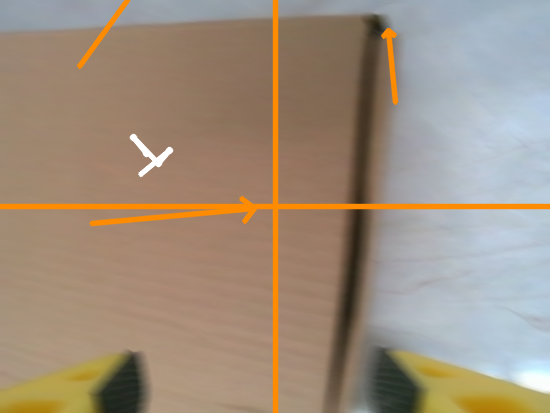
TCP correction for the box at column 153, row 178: 45 mm to the left, then 10 mm up.
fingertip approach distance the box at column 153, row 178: 100 mm.
